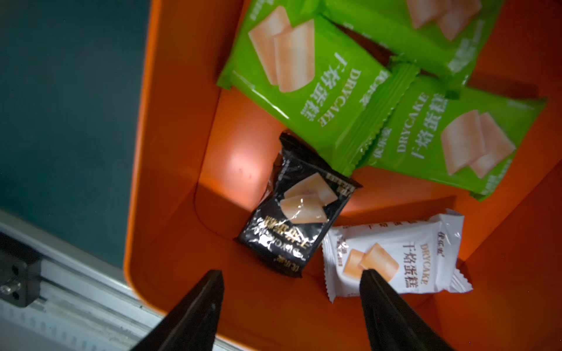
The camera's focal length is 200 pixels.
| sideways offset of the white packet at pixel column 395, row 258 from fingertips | right 0.07 m |
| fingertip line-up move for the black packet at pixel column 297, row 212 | right 0.01 m, up 0.02 m |
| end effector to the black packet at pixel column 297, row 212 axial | 0.03 m |
